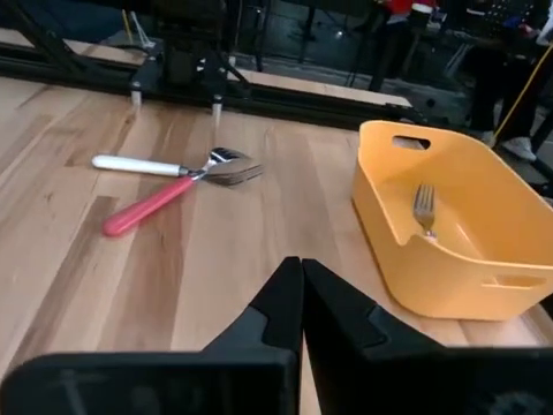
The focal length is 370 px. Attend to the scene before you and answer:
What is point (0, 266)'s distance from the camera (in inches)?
10.16

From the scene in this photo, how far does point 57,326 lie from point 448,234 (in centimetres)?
36.5

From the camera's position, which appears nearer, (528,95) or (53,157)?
(53,157)

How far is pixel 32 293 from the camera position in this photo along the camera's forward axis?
248 millimetres

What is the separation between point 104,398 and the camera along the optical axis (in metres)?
0.036

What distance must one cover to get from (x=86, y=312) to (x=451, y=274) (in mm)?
247

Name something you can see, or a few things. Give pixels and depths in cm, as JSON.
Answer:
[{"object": "red fork cross", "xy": [176, 183], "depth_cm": 35.6}, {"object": "orange bin", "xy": [470, 225], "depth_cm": 39.2}]

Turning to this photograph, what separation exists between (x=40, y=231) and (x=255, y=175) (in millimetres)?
210

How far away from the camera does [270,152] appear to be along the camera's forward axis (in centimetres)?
46.1

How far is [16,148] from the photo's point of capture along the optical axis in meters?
0.367

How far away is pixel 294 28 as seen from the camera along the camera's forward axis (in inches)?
142.33

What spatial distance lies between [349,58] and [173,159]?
3447 mm

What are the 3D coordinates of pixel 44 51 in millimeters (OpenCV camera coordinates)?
(-297, -200, 469)

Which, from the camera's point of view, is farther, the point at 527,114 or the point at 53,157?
the point at 527,114

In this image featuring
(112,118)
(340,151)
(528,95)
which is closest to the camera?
(112,118)

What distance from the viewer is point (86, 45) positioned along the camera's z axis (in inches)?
24.65

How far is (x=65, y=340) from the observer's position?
22.8 cm

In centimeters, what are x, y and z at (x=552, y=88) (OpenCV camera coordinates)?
(208.1, -90.1, 284.4)
